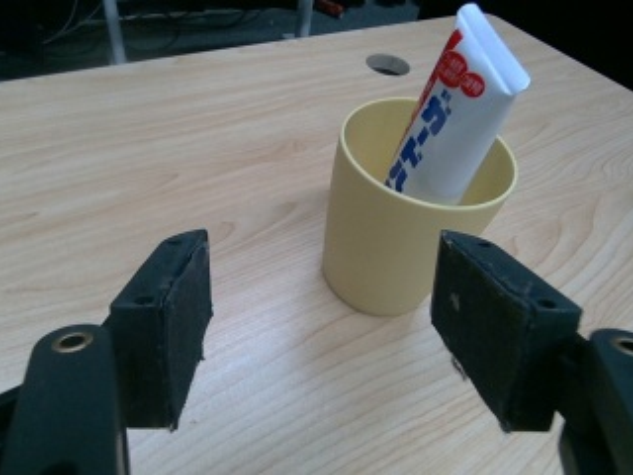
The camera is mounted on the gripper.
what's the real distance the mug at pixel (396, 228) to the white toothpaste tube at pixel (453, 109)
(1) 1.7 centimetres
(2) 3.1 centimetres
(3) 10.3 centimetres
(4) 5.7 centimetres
4
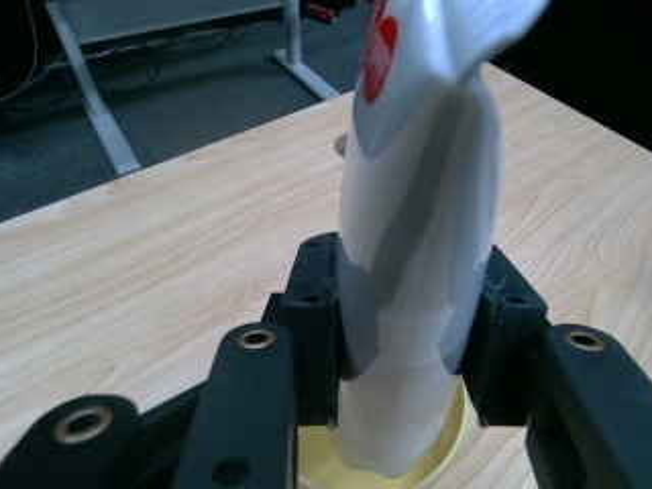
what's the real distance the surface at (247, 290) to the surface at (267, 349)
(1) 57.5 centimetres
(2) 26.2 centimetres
2
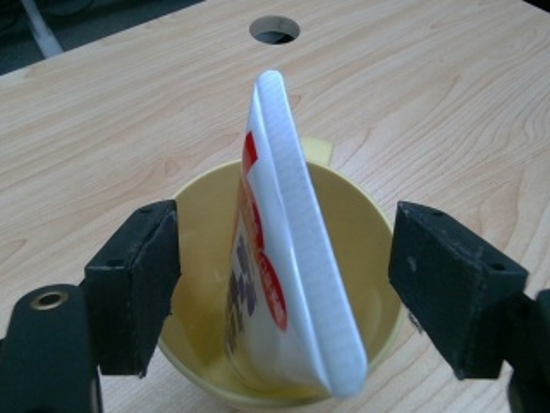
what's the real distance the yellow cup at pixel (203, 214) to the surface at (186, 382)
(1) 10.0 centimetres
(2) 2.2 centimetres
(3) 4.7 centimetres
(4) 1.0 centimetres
1
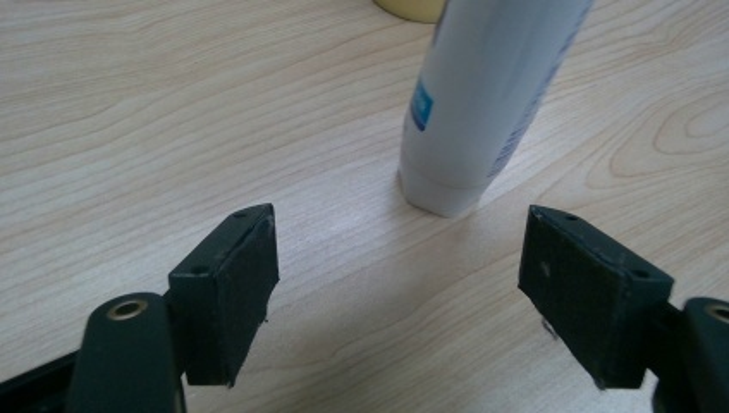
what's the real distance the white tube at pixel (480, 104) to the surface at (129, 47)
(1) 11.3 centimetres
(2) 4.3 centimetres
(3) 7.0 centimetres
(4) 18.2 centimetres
4
